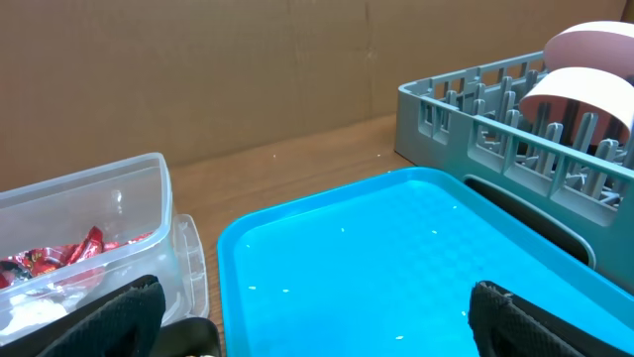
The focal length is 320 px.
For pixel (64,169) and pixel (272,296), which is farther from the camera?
pixel (64,169)
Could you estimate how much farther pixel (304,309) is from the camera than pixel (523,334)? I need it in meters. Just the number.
0.211
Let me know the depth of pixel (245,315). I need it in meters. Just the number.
0.284
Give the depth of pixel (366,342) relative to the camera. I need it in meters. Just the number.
0.250
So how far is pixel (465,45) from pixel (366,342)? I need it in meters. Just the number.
0.636
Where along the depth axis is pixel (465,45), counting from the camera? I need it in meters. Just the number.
0.662
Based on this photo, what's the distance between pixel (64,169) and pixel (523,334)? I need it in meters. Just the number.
0.656
